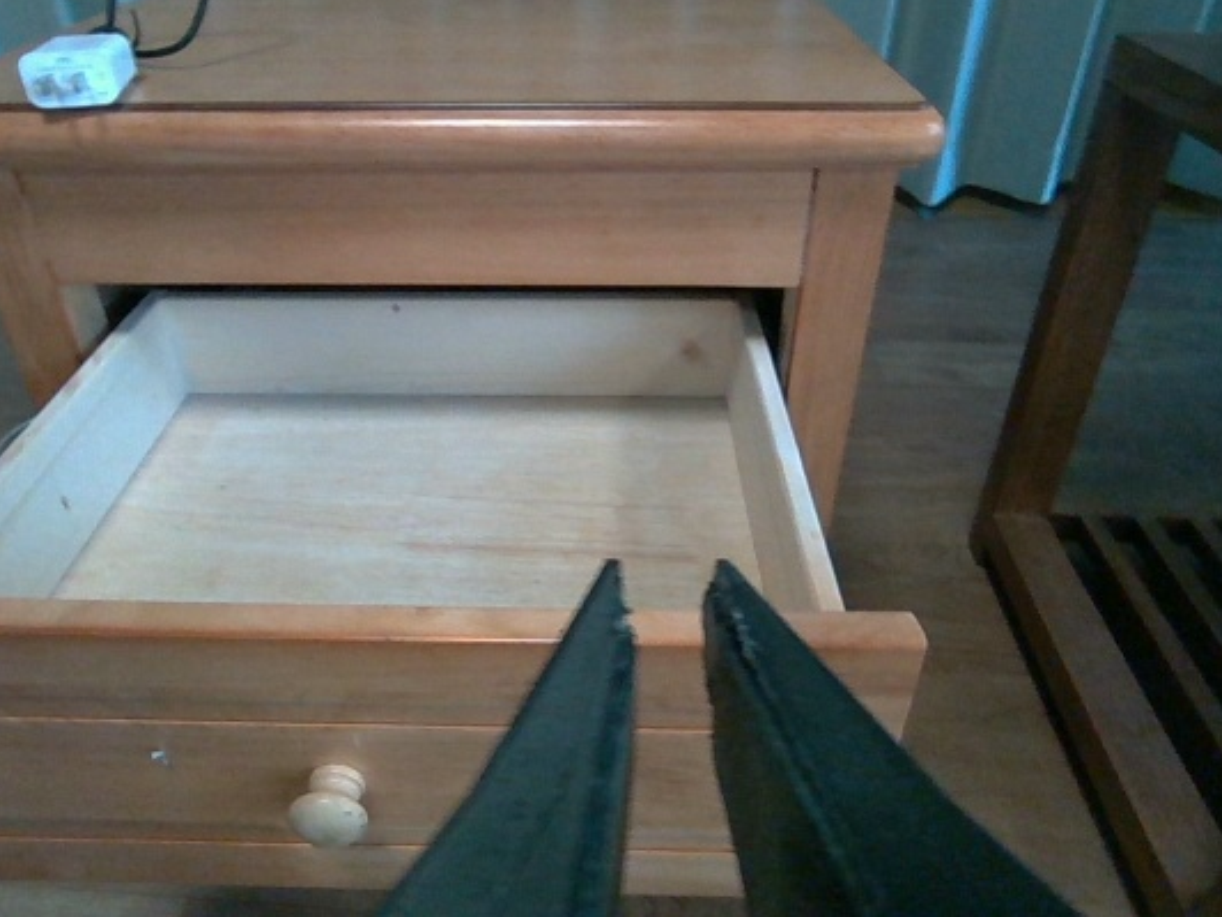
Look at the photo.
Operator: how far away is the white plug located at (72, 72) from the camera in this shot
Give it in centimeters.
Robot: 39.0 cm.
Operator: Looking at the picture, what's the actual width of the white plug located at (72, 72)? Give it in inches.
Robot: 1.9 in.
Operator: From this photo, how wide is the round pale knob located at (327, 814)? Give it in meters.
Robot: 0.023 m.
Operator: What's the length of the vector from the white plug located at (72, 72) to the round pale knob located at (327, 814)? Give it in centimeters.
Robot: 32.0 cm.
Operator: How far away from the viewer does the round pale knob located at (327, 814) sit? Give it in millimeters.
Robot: 289 mm.
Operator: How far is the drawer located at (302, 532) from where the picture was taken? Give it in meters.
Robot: 0.457 m.
